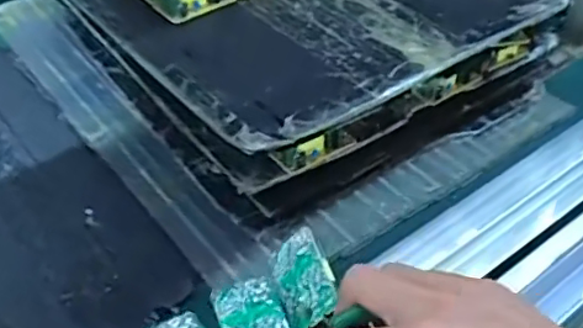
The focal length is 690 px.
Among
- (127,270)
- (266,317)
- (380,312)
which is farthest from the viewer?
(127,270)

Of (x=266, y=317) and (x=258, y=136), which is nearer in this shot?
(x=266, y=317)

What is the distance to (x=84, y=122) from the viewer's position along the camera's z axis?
67.9 centimetres

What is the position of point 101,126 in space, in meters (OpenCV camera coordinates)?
(-0.184, -0.037, 0.672)

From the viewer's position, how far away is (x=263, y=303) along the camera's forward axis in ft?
1.361

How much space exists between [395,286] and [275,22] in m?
0.290

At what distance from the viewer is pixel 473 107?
634mm

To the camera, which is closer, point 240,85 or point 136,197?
point 240,85

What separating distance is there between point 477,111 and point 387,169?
107mm

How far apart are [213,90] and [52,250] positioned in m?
0.184

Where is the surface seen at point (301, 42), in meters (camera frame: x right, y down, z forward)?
(0.008, -0.099, 0.559)

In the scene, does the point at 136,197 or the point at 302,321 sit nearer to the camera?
the point at 302,321

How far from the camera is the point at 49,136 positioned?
0.659 meters

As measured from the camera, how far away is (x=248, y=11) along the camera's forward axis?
0.593 meters

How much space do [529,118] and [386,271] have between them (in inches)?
14.32

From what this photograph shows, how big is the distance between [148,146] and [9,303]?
0.634 feet

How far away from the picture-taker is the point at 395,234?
1.901 feet

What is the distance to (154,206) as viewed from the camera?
1.927ft

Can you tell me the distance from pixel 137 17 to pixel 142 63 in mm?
70

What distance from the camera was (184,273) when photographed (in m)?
0.533

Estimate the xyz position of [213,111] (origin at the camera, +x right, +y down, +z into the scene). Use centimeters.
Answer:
(-5.5, -3.8, 49.4)

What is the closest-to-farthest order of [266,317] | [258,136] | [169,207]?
1. [266,317]
2. [258,136]
3. [169,207]

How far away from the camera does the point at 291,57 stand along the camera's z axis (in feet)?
1.766
